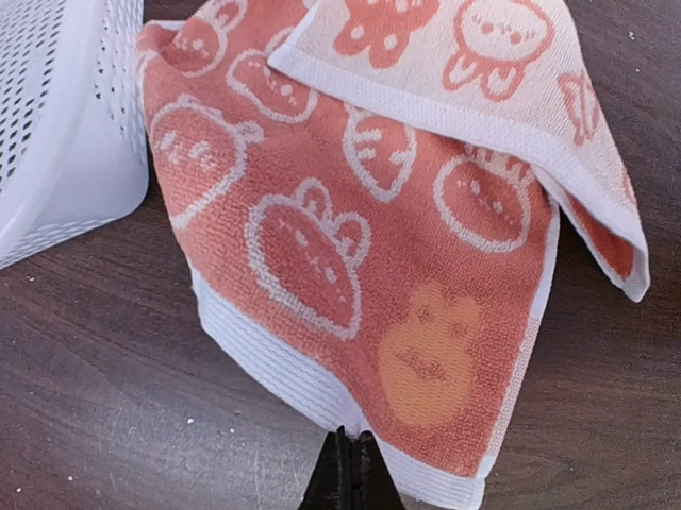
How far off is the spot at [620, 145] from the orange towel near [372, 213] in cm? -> 15.9 cm
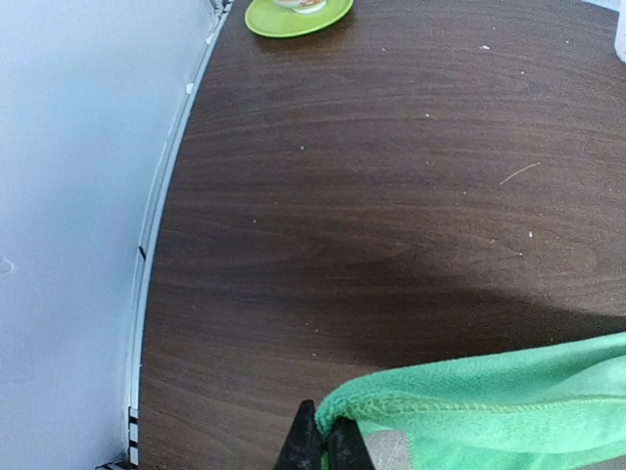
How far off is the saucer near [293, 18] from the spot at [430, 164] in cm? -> 27.2 cm
